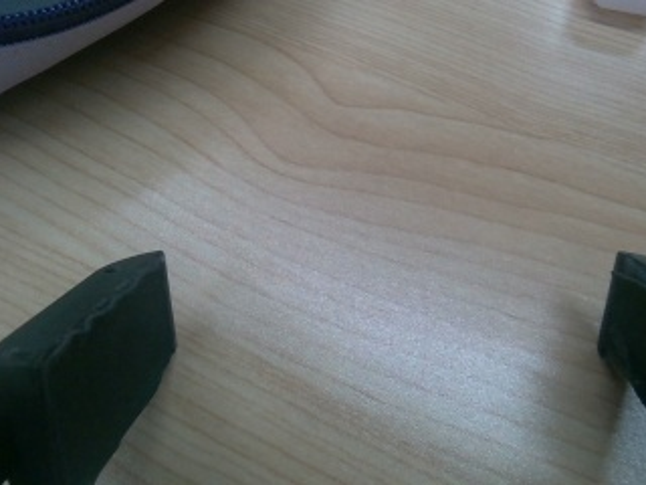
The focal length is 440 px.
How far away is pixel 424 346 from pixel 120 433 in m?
0.060

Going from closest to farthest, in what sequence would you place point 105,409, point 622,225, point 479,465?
point 105,409 → point 479,465 → point 622,225

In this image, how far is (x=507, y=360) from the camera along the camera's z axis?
0.307ft

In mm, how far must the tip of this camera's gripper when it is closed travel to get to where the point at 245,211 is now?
38

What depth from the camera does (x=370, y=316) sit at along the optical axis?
0.099 m

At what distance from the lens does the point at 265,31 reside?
0.144 m

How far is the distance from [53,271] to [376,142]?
8.8cm

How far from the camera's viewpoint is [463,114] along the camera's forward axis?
0.125 meters

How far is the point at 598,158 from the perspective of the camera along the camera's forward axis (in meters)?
0.115

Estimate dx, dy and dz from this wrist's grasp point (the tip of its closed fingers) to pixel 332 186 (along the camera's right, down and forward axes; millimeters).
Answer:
(-12, -21, 4)

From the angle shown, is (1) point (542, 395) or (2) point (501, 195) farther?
(2) point (501, 195)

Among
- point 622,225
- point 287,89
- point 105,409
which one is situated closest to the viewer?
point 105,409

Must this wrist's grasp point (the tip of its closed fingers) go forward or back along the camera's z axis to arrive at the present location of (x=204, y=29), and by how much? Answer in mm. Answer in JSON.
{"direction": "forward", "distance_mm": 33}

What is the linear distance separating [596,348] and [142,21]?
16.4 centimetres

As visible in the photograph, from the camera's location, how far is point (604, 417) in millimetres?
88

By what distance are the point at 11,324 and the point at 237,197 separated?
59 mm

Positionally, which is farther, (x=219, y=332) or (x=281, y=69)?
(x=281, y=69)

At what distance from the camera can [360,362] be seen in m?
0.095

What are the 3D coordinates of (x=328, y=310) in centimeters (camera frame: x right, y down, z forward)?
(0.1, 1.5, 10.1)

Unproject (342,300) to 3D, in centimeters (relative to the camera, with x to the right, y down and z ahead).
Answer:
(0.5, 1.3, 10.2)

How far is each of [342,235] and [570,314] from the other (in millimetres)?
56

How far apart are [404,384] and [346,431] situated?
0.61 inches

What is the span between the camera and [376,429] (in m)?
0.089

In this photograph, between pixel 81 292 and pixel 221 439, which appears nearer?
pixel 81 292

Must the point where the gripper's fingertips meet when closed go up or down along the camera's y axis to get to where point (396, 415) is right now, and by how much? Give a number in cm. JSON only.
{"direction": "down", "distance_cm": 2.9}

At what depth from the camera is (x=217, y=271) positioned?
10.6 centimetres

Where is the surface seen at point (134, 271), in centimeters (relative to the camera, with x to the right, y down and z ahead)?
(-3.1, 0.5, 7.3)
